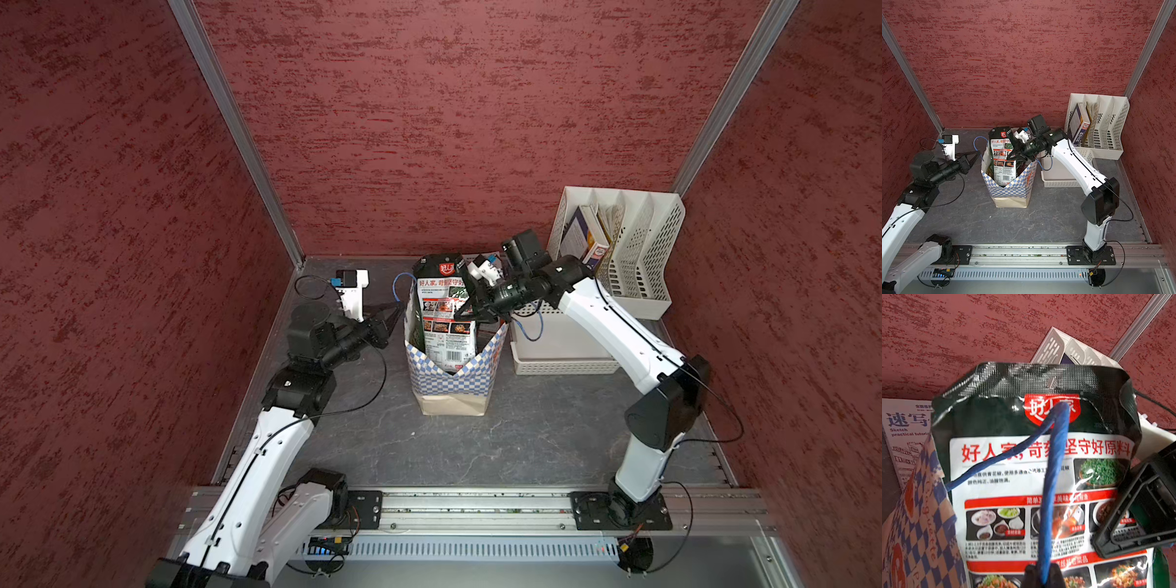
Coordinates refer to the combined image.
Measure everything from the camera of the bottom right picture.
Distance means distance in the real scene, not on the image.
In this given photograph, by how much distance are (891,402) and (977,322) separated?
0.796ft

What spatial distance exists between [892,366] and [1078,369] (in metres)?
0.453

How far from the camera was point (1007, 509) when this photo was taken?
184mm

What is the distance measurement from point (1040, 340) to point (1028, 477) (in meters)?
0.549

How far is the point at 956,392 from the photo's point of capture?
0.198m

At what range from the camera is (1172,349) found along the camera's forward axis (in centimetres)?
74.1

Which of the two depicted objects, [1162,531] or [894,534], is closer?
[1162,531]

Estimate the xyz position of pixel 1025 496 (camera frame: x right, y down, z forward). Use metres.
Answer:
(-0.002, 0.039, 0.188)

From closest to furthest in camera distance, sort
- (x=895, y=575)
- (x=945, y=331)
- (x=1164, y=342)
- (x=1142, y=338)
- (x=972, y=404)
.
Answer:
(x=972, y=404) < (x=895, y=575) < (x=945, y=331) < (x=1164, y=342) < (x=1142, y=338)

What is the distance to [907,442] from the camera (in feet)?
1.628

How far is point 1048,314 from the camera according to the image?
0.610 meters

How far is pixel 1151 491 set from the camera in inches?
7.93

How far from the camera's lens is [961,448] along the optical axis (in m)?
0.189

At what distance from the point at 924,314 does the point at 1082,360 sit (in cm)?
39.5

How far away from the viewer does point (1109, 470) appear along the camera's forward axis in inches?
8.37

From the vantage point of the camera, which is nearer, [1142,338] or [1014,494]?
[1014,494]

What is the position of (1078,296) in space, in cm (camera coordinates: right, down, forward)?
(12.7, -34.2, 61.3)
